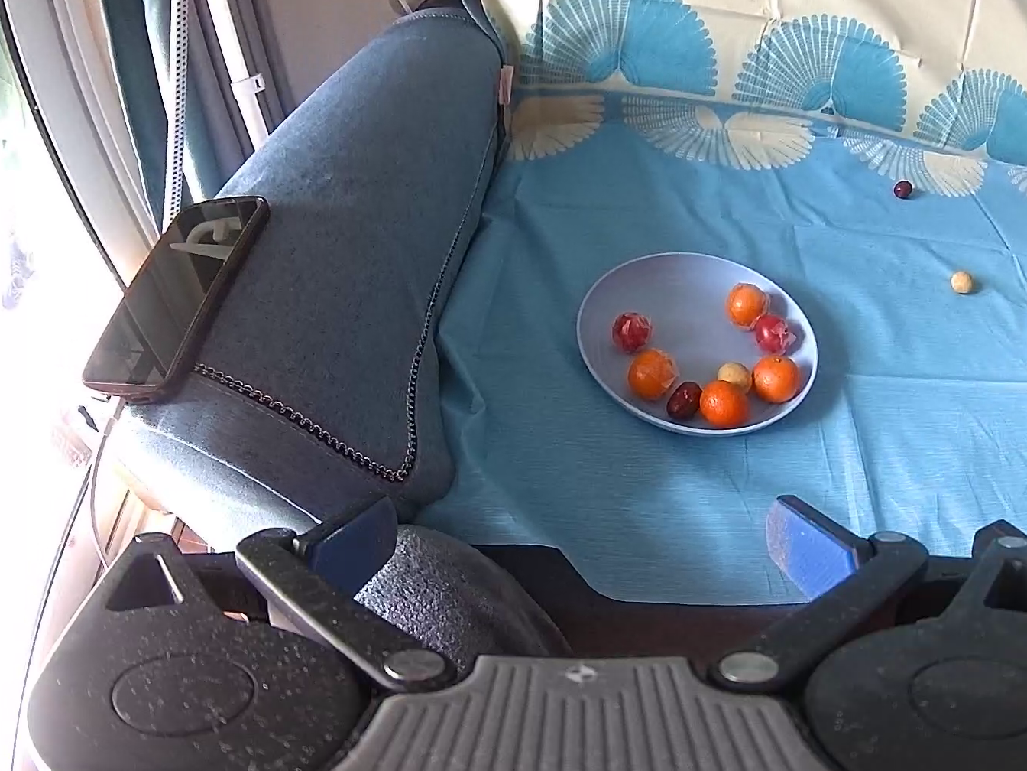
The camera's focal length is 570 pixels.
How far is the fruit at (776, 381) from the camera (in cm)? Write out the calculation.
True size ~ 3.7 cm
Edge pixels: (776, 355), (776, 403)
Size in pixels = 403 - 355 = 48 px
Distance = focal length * true size / size in pixels = 570 * 3.7 / 48 = 43.9 cm
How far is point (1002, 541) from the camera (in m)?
0.081
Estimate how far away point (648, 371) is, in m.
0.417
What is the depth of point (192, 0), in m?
0.525
